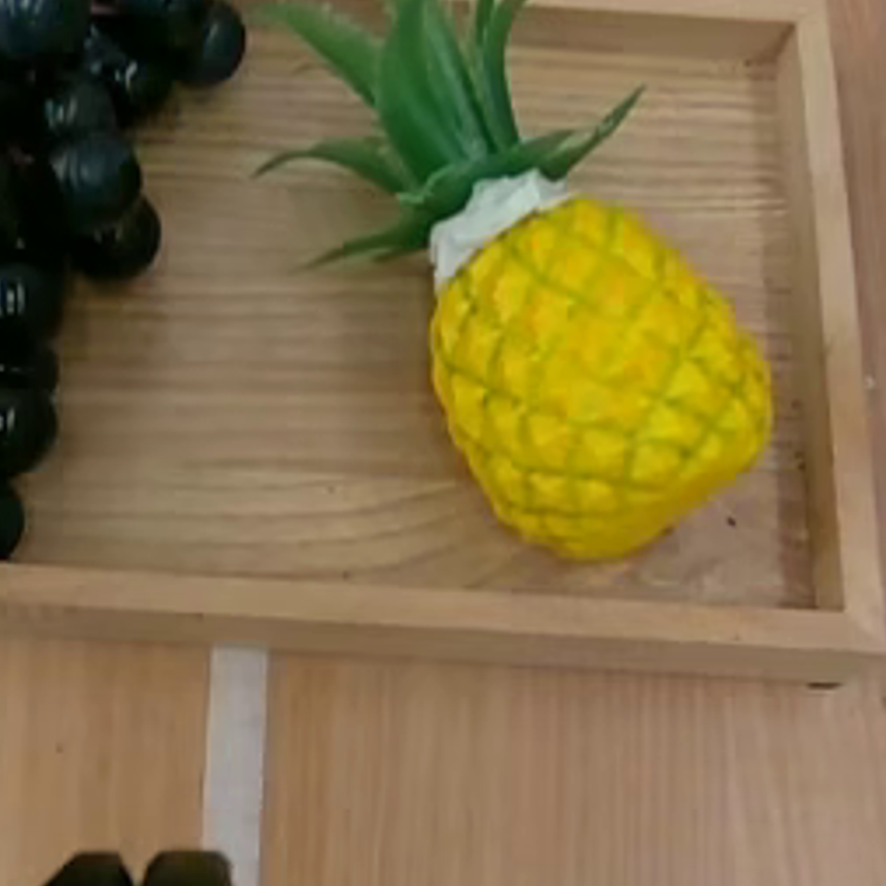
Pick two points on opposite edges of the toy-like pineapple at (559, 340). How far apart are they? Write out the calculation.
Physical size ≈ 11.2 cm
Edge pixels: (389, 13), (661, 535)
Size in the image = √((661 - 389)² + (535 - 13)²) = 589 px
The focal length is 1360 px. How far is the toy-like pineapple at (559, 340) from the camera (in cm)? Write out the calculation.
Distance = focal length × physical size / size in the image = 1360 × 11.2 / 589 = 25.9 cm
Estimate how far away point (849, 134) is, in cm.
33.6
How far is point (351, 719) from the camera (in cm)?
28.6
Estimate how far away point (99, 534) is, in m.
0.289
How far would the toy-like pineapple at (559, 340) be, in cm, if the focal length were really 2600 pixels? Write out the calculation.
Distance = focal length × physical size / size in the image = 2600 × 11.2 / 589 = 49.4 cm
